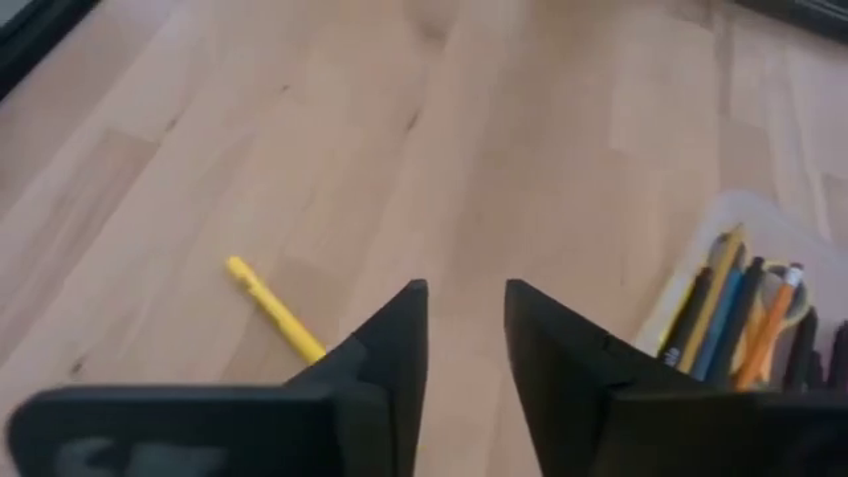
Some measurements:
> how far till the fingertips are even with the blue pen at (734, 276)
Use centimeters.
Approximately 15.2 cm.
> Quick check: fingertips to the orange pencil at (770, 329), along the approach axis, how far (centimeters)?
Approximately 13.0 cm.
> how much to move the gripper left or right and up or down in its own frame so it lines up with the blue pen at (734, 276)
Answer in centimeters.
19.0 cm to the right; 6.4 cm down.
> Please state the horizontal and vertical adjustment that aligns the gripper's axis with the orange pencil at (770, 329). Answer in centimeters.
20.4 cm to the right; 9.0 cm down.
